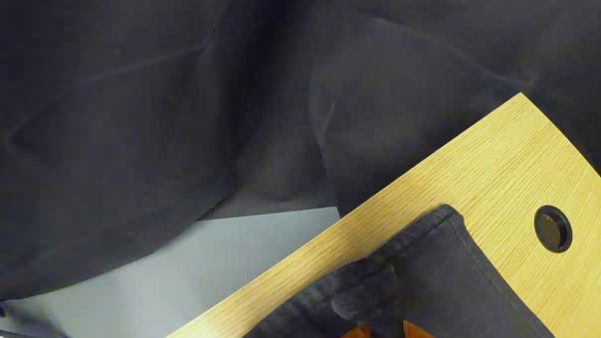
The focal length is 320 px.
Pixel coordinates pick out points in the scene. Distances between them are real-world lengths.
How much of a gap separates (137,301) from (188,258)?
0.301 meters

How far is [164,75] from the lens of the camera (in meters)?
0.426

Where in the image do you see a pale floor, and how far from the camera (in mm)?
(171, 283), 1077 mm

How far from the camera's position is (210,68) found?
46.0cm

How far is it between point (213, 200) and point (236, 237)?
14.79 inches

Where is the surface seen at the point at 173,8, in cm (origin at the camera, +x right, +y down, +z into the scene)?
(-18.2, -23.5, 34.6)

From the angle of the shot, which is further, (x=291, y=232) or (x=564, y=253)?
(x=291, y=232)

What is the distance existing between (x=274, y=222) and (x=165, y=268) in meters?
0.482

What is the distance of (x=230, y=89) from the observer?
0.523 metres

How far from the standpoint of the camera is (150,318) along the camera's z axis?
1.006 meters

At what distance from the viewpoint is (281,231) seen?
3.973ft

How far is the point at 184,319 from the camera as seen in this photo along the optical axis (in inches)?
40.45

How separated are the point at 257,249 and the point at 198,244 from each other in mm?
230

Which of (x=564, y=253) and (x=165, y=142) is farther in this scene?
(x=165, y=142)

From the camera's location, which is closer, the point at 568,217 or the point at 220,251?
the point at 568,217

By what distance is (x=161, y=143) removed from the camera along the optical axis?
0.552m

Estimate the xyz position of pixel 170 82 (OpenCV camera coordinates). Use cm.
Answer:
(-20.4, -14.8, 44.3)

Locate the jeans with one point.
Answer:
(450, 293)

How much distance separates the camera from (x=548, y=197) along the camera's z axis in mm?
291
